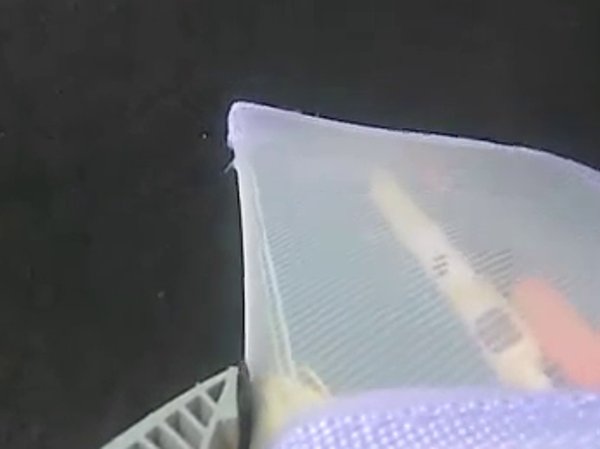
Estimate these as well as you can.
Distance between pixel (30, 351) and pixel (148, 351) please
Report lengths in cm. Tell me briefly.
Estimated: 4.2 cm.
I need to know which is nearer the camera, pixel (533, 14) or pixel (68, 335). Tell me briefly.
Should be pixel (68, 335).
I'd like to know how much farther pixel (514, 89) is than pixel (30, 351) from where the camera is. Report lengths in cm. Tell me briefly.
It's 6.2 cm farther away.
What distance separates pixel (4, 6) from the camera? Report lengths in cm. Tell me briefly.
Pixel (4, 6) sits about 32.6 cm away.
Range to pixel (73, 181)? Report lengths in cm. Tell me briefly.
That's 31.1 cm.
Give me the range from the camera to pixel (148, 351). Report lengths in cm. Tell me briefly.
It's roughly 29.7 cm from the lens.
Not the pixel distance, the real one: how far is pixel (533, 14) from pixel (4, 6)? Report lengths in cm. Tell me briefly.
That's roughly 22.8 cm.
